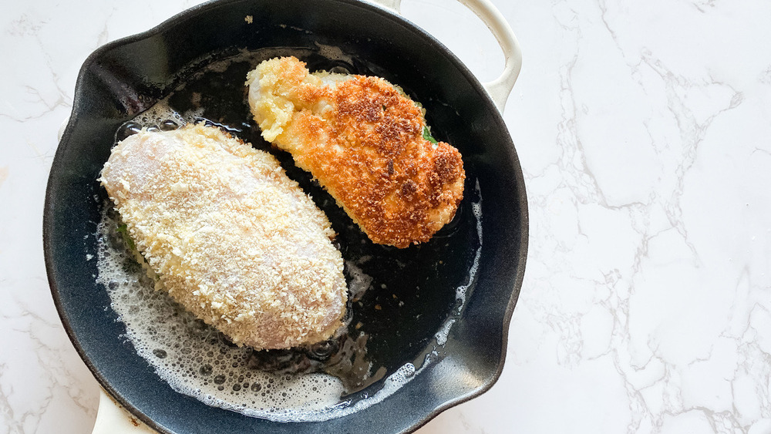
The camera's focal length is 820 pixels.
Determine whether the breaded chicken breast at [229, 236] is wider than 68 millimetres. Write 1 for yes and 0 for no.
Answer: 1
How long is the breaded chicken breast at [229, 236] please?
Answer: Around 165 millimetres.
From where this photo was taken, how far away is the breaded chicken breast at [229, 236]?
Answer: Around 471 millimetres.
